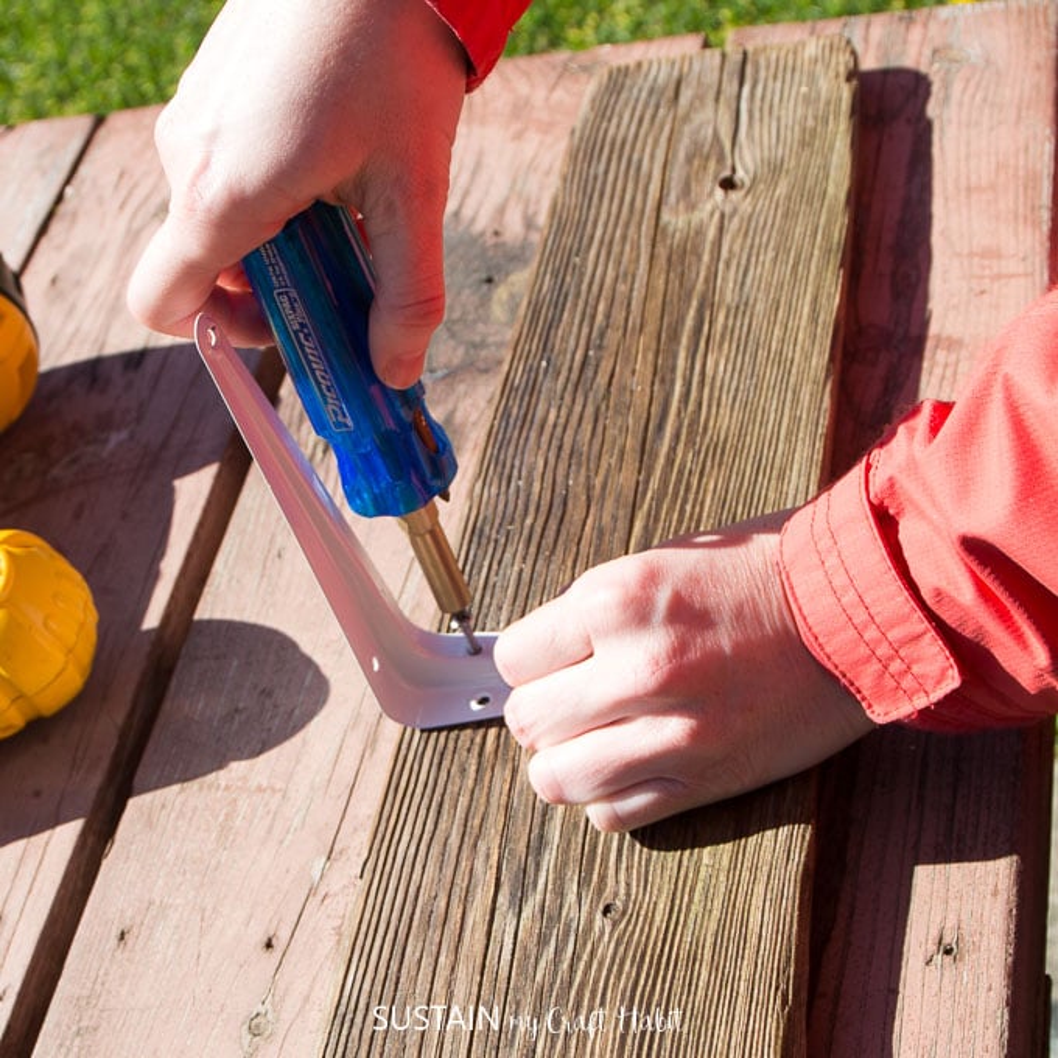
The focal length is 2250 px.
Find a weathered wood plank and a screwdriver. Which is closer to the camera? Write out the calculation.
Weathered wood plank: at (584, 490), depth ≈ 88.1 cm
Screwdriver: at (352, 389), depth ≈ 78.3 cm
Depths: 78.3 < 88.1
Closer: screwdriver
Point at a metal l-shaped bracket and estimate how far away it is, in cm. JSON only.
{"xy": [350, 576], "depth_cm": 82.9}
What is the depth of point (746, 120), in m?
1.009
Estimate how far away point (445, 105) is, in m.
0.775
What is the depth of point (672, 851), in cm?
78.5
